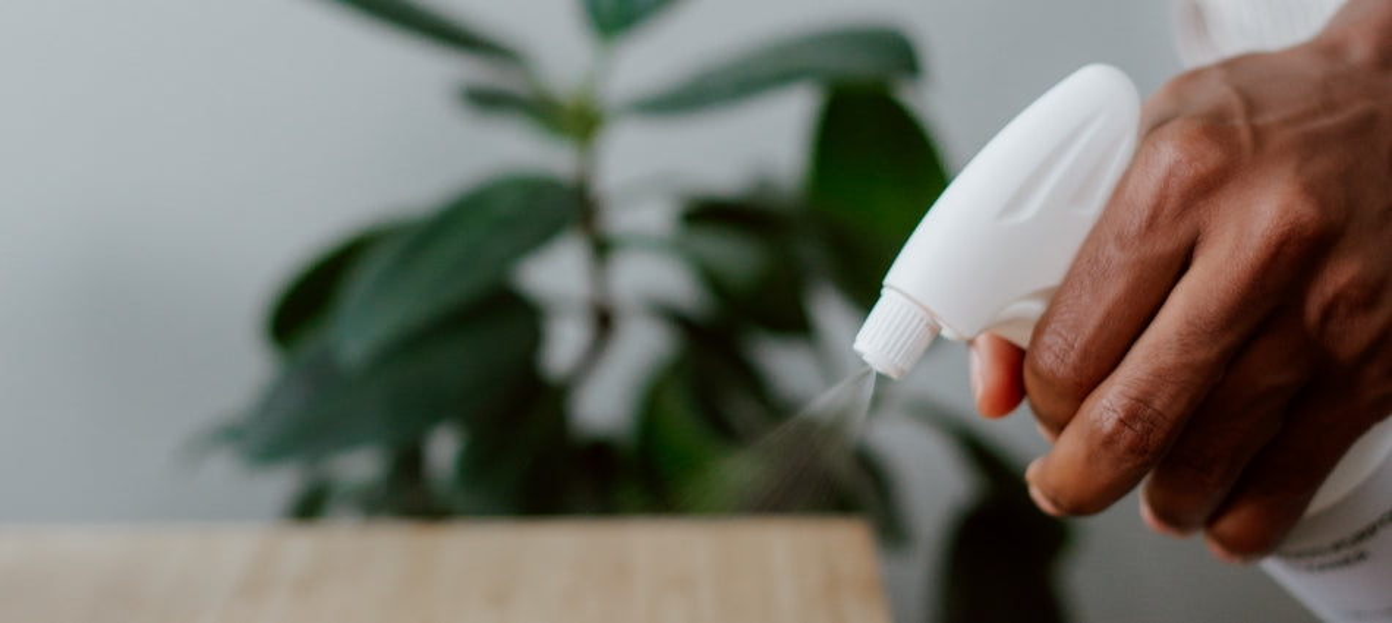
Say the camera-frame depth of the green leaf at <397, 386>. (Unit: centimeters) about 61.6 centimetres
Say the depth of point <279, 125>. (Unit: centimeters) about 82.6 centimetres
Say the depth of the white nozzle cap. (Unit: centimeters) about 35.5 centimetres
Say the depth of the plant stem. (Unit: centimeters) about 70.4 centimetres
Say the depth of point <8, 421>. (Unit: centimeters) about 87.5 centimetres
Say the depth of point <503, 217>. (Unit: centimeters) about 58.2 centimetres
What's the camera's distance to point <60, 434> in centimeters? about 89.2 centimetres
